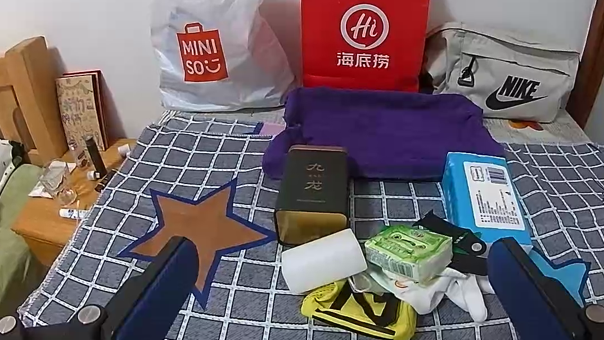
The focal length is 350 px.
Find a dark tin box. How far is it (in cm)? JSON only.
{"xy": [313, 192], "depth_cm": 37.5}
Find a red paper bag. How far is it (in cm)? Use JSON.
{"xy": [364, 26], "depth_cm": 58.8}
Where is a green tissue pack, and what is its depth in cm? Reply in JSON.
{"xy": [409, 251], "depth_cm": 30.8}
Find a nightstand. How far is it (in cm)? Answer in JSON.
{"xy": [52, 209], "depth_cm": 56.6}
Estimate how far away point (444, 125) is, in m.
0.609
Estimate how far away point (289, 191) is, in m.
0.377
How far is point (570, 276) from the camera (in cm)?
33.9
